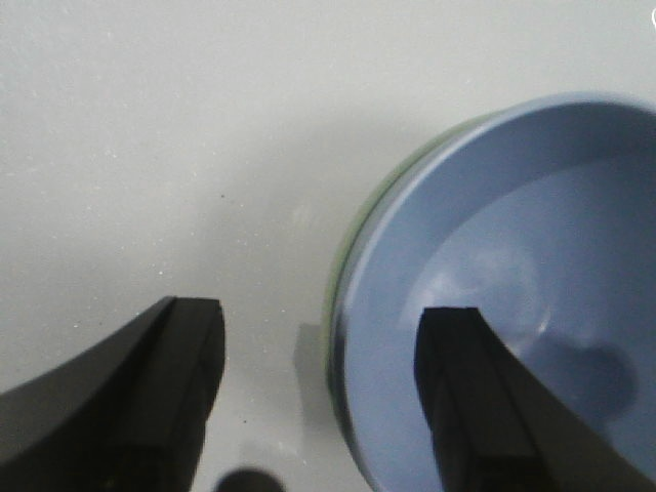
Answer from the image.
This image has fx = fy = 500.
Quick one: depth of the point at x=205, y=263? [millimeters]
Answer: Approx. 190 millimeters.
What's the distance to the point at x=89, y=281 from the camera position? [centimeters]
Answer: Approx. 18.3 centimeters.
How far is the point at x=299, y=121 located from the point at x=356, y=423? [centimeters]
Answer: Approx. 11.1 centimeters.
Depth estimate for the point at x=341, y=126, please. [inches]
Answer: Approx. 7.7 inches.
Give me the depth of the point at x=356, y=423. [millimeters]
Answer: Approx. 136 millimeters.
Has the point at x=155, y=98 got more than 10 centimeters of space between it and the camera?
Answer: Yes.
